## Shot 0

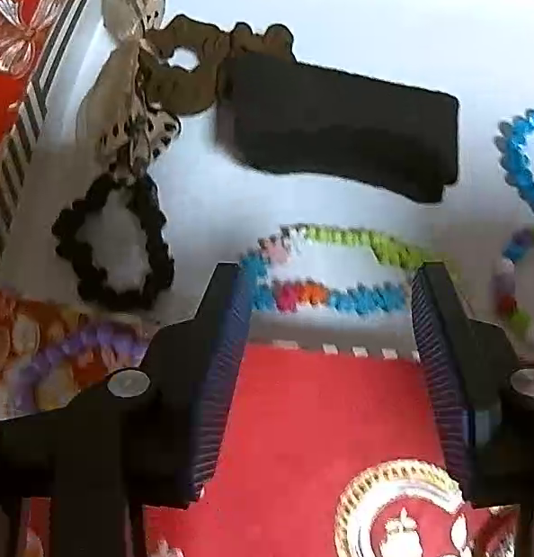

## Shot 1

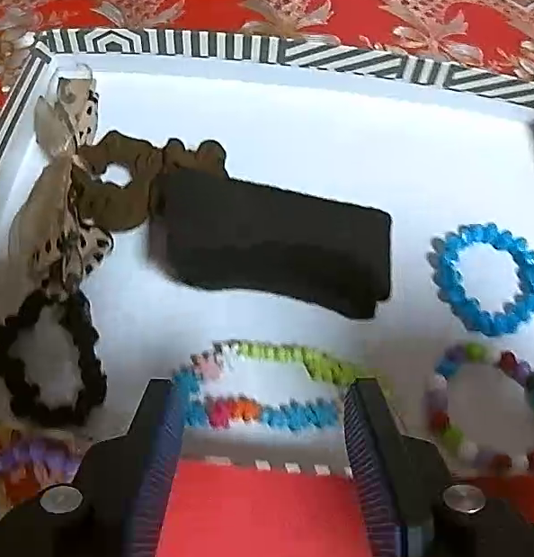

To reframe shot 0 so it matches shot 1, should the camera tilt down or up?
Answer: up
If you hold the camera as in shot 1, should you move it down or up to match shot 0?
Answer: down
